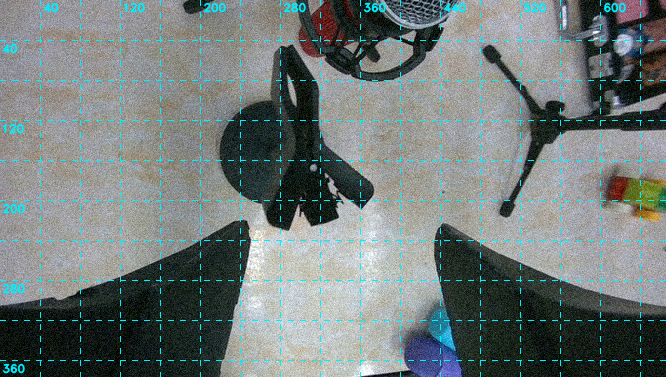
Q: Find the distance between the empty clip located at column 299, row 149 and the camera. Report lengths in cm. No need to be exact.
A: 15 cm
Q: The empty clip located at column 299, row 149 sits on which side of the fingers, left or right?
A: Left
